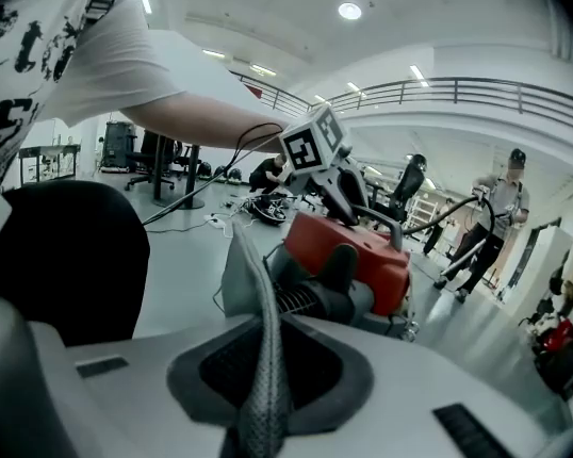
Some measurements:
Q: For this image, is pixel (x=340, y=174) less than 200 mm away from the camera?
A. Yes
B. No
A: B.
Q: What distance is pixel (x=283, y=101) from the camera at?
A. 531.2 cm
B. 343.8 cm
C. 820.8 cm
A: A.
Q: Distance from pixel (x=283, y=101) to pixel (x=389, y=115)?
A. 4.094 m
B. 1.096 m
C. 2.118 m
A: A.
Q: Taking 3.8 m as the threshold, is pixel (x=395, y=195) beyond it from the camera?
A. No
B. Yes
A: A.
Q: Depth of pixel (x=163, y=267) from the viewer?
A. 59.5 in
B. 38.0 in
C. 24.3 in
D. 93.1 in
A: C.
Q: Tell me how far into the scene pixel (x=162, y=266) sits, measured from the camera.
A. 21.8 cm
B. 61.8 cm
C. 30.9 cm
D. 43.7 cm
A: B.
